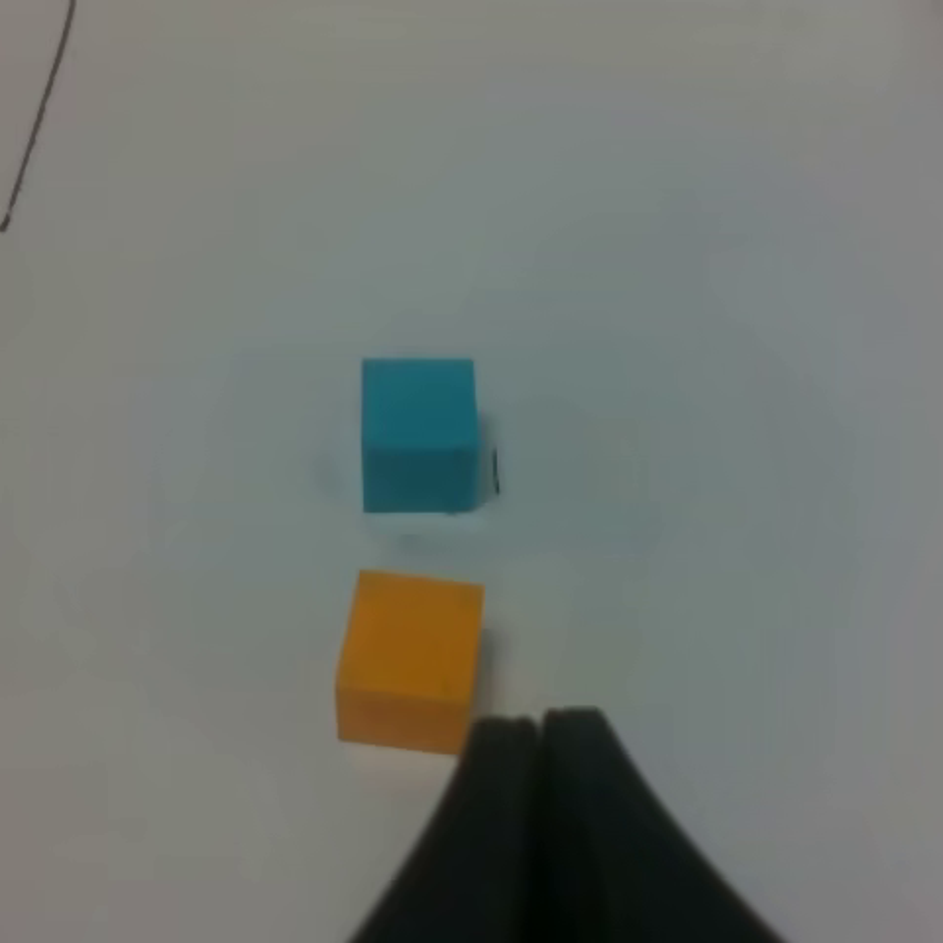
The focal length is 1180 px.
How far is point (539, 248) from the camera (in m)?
0.53
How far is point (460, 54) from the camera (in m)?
0.61
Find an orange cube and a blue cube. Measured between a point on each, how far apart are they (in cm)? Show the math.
Orange cube: pixel (411, 661), depth ≈ 35.5 cm
Blue cube: pixel (419, 431), depth ≈ 40.8 cm
Gap across the image ≈ 7.1 cm
Depth gap = 40.8 - 35.5 = 5.3 cm
Distance = √(gap across the image² + depth gap²) = √(7.1² + 5.3²) = 8.9 cm
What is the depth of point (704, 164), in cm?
56.6
